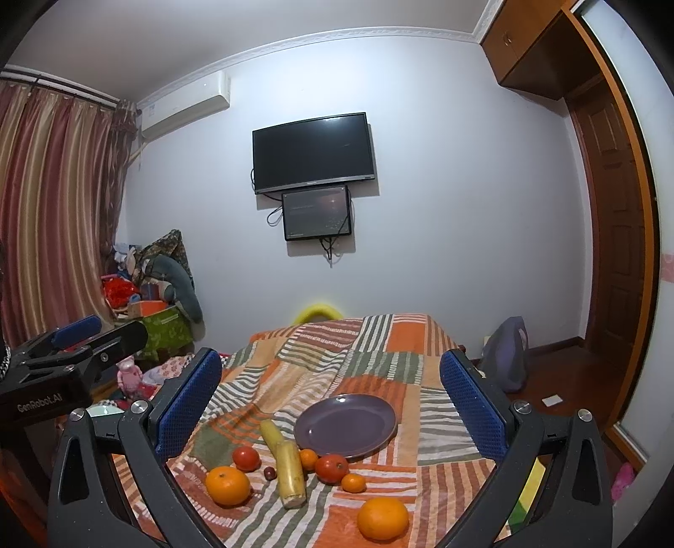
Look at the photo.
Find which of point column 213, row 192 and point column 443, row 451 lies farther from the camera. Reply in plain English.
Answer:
Of the pair point column 213, row 192 and point column 443, row 451, the one farther out is point column 213, row 192.
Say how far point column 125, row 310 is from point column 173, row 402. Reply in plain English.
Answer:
The Euclidean distance from point column 125, row 310 to point column 173, row 402 measures 181 cm.
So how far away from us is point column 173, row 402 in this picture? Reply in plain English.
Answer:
Measured from the camera, point column 173, row 402 is 8 cm away.
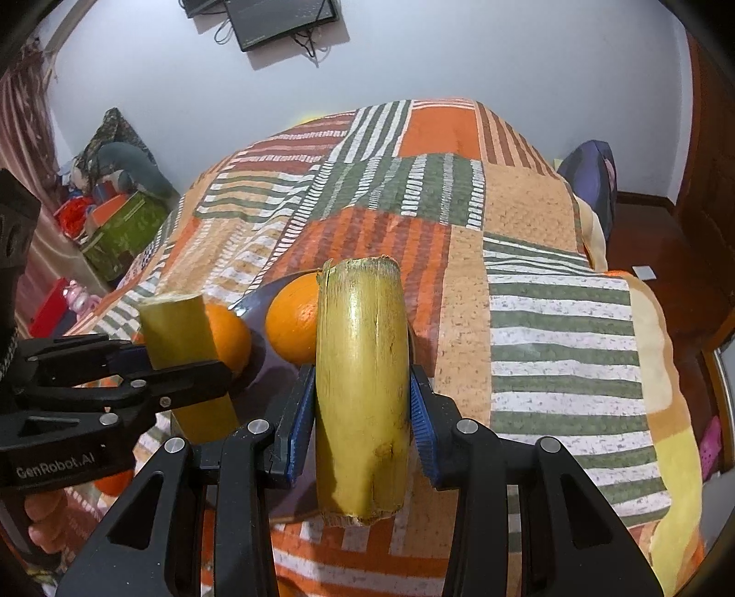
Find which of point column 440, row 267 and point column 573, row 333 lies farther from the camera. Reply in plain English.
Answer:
Of the pair point column 440, row 267 and point column 573, row 333, the one farther out is point column 440, row 267.
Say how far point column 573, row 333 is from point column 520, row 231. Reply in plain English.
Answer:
The Euclidean distance from point column 573, row 333 to point column 520, row 231 measures 15 cm.
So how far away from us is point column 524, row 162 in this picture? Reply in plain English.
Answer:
Measured from the camera, point column 524, row 162 is 30 cm away.
